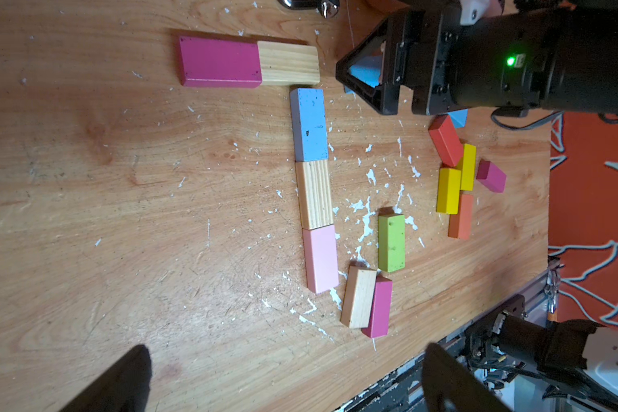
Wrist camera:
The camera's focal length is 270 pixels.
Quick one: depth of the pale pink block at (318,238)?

Roughly 26.0 centimeters from the viewpoint.

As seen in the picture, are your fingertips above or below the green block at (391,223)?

In the picture, the fingertips are below the green block at (391,223).

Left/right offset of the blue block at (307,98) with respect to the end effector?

For the blue block at (307,98): 1.9 centimeters right.

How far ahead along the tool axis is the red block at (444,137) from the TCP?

Looks like 28.6 centimeters.

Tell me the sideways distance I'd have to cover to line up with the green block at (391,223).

12.0 centimeters right or so.

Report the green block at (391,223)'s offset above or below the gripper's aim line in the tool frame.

It's 7.0 centimeters down.

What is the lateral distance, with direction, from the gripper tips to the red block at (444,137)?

Maybe 20.4 centimeters right.

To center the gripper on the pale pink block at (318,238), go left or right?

Confirmed: right.

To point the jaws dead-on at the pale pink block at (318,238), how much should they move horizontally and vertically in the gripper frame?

Shift 3.1 centimeters right and 5.6 centimeters down.

